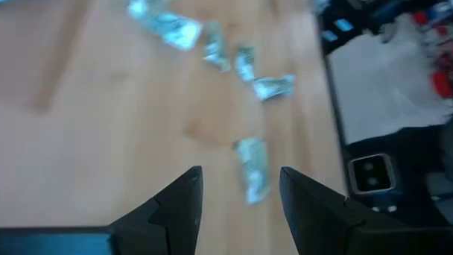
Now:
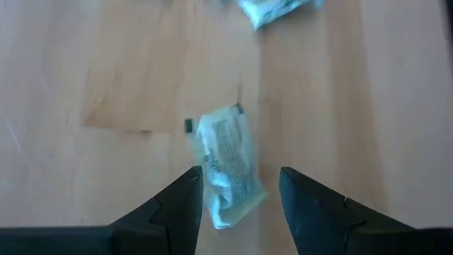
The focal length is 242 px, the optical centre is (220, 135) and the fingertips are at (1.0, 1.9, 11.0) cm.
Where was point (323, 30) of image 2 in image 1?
[288, 106]
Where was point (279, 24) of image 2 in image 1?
[270, 99]
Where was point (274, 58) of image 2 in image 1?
[269, 117]
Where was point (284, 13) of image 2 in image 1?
[274, 94]
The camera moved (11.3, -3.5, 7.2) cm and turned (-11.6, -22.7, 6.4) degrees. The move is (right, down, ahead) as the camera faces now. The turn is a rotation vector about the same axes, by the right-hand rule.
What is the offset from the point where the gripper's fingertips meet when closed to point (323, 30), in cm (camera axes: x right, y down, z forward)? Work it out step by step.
In image 1: (288, 106)
Lens distortion: small
With the camera's turn undone = (288, 106) rotated by (11.6, 22.7, -6.4) degrees = (412, 24)
Shift in x = 412 − 323 = 89 px
Pixels from centre = 412 − 220 = 192 px
Depth = (focal length × move right − pixels from centre × move ahead) / shift = (242 × 11.3 − 192 × 7.2) / 89 = (2734.6 − 1382.4) / 89 = 1352.2 / 89 = 15.2 cm
Right of the camera ≈ 6.6 cm
Down from the camera ≈ -6.7 cm
Offset = (right, down, depth) − fingertips = (6.6, -6.7, 15.2) − (1.0, 1.9, 11.0) = (5.6, -8.6, 4.2) cm
Between the fingers? no
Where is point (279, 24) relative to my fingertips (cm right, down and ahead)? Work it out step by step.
In image 1: (270, 99)
Lens distortion: small
With the camera's turn undone = (270, 99) rotated by (11.6, 22.7, -6.4) degrees = (384, 21)
Shift in x = 384 − 279 = 105 px
Pixels from centre = 384 − 220 = 164 px
Depth = (focal length × move right − pixels from centre × move ahead) / shift = (242 × 11.3 − 164 × 7.2) / 105 = (2734.6 − 1180.8) / 105 = 1553.8 / 105 = 14.8 cm
Right of the camera = (x − centre x) × depth / focal length = (279 − 220) × 14.8 / 242 = 3.6 cm
Down from the camera = (y − centre y) × depth / focal length = (24 − 135) × 14.8 / 242 = -6.8 cm
Offset = (right, down, depth) − fingertips = (3.6, -6.8, 14.8) − (1.0, 1.9, 11.0) = (2.6, -8.7, 3.8) cm
Between the fingers? no
